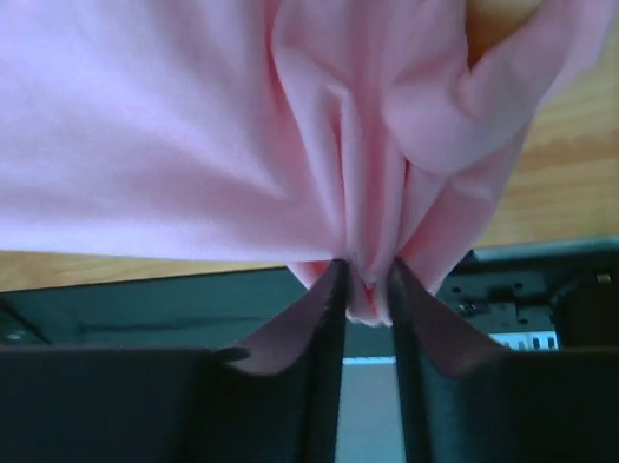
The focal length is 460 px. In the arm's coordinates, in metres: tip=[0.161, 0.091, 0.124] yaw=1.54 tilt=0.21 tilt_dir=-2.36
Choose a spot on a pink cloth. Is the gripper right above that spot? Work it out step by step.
Pink cloth: pixel (226, 92)
Spot straight below the gripper: (368, 267)
Offset right in the image ≈ -0.077 m
Offset up in the image ≈ 0.019 m
Image right, in the arm's axes = (cos(yaw), sin(yaw)) = (cos(1.54), sin(1.54)) = (0.031, 1.000)
Image up, in the arm's axes = (-sin(yaw), cos(yaw)) = (-1.000, 0.031)
Move = offset right · image right + offset up · image up = -0.077 · (0.031, 1.000) + 0.019 · (-1.000, 0.031) = (-0.021, -0.076) m
New position = tip + move = (0.161, 0.091) + (-0.021, -0.076) = (0.140, 0.015) m
Length of the move = √((-0.021)² + (-0.076)²) = 0.079 m
Lined up (within 0.02 m)? 0.079 ≥ 0.02, so no
